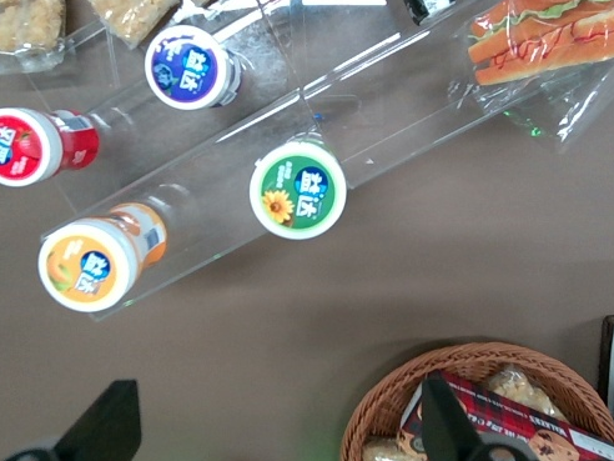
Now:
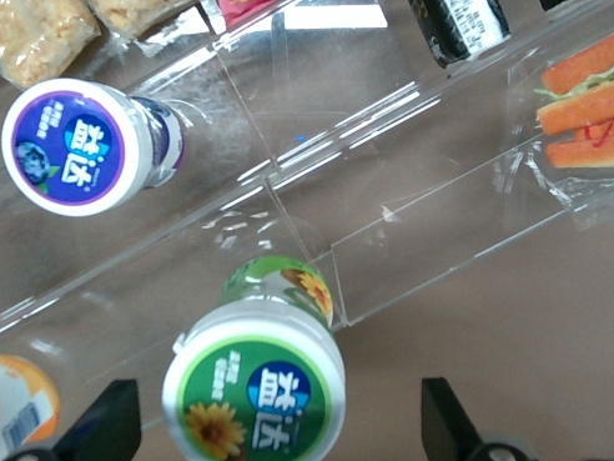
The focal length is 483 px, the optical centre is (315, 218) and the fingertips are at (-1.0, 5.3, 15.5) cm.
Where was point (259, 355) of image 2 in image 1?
[301, 163]
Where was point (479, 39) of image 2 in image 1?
[435, 4]
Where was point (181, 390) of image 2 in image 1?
[260, 183]
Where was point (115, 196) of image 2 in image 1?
[209, 98]
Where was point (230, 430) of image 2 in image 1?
[285, 205]
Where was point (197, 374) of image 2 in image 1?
[269, 174]
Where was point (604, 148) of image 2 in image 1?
[504, 69]
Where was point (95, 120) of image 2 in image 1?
[200, 50]
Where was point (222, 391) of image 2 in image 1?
[282, 183]
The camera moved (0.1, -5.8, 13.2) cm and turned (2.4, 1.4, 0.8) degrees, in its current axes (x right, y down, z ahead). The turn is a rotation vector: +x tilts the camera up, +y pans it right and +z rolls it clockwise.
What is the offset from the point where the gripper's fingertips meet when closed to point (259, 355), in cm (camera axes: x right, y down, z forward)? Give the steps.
In image 1: (301, 163)
Lens distortion: small
Corrected for the turn = (301, 163) rotated by (-2.4, -1.4, -0.8) degrees = (289, 184)
Parallax in y = 184 - 355 = -171 px
Pixels from centre = 184 - 218 = -34 px
Depth = (focal length × move down - pixels from centre × move ahead) / parallax = (483 × (-5.8) - (-34) × 13.2) / (-171) = (-2801.4 - (-448.8)) / (-171) = -2352.6 / (-171) = 13.8 cm
Right of the camera = (x - centre x) × depth / focal length = (259 - 315) × 13.8 / 483 = -1.6 cm
Down from the camera = (y - centre y) × depth / focal length = (355 - 218) × 13.8 / 483 = 3.9 cm
Offset = (right, down, depth) - fingertips = (-1.6, 3.9, 13.8) - (-1.0, 5.3, 15.5) = (-0.6, -1.4, -1.7) cm
Between the fingers? maybe
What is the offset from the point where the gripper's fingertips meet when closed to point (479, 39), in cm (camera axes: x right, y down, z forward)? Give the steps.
In image 1: (435, 4)
Lens distortion: small
Corrected for the turn = (435, 4) rotated by (-2.4, -1.4, -0.8) degrees = (418, 27)
Parallax in x = 418 - 479 = -61 px
Pixels from centre = 418 - 315 = 103 px
Depth = (focal length × move right - pixels from centre × move ahead) / parallax = (483 × 0.1 - 103 × 13.2) / (-61) = (48.3 - 1359.6) / (-61) = -1311.3 / (-61) = 21.5 cm
Right of the camera = (x - centre x) × depth / focal length = (479 - 315) × 21.5 / 483 = 7.3 cm
Down from the camera = (y - centre y) × depth / focal length = (39 - 218) × 21.5 / 483 = -8.0 cm
Offset = (right, down, depth) - fingertips = (7.3, -8.0, 21.5) - (-1.0, 5.3, 15.5) = (8.3, -13.3, 6.0) cm
Between the fingers? no
